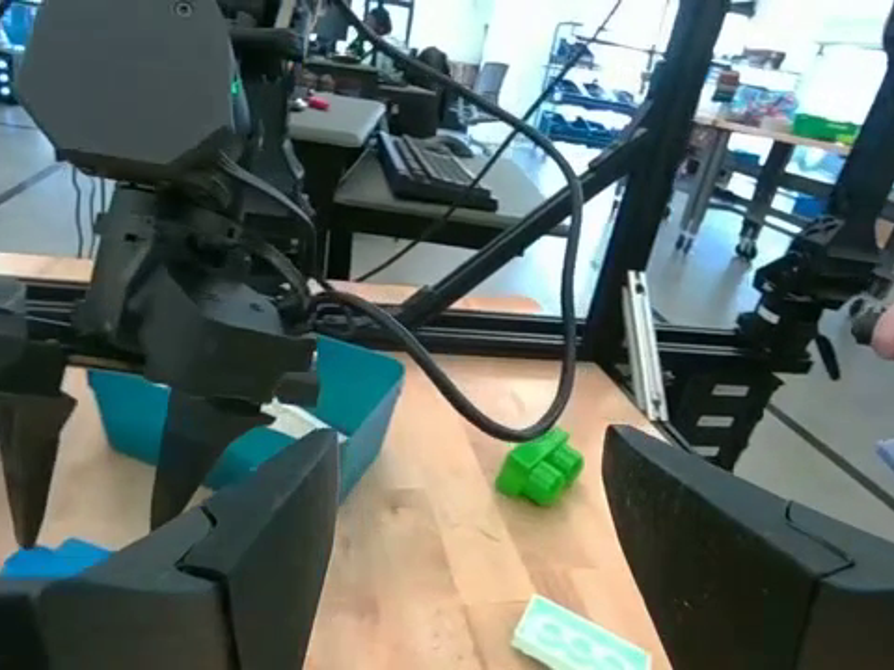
Image up/down needed from the tool axis for the green block near <544, 464>:
down
the green block near <544, 464> offset left or right of the jaws (centimetres):
right: 8
jaw tips to the green block near <544, 464> forward along the tool axis (centimetres):
27
